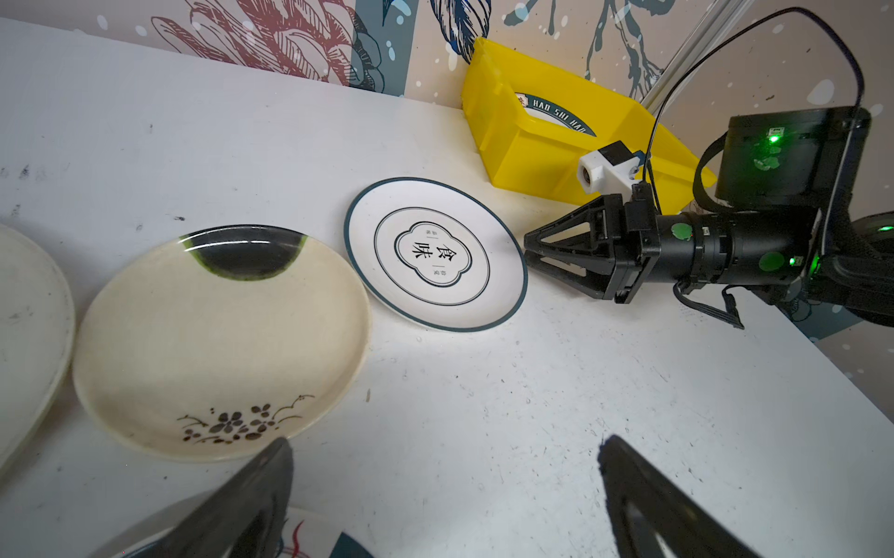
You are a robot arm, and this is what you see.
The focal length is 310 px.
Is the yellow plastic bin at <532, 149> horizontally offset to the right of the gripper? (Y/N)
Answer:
Y.
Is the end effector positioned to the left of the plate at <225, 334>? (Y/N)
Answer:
N.
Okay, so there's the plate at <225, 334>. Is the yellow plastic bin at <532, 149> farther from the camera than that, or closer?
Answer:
Farther.
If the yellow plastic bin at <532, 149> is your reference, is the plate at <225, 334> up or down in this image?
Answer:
Down.
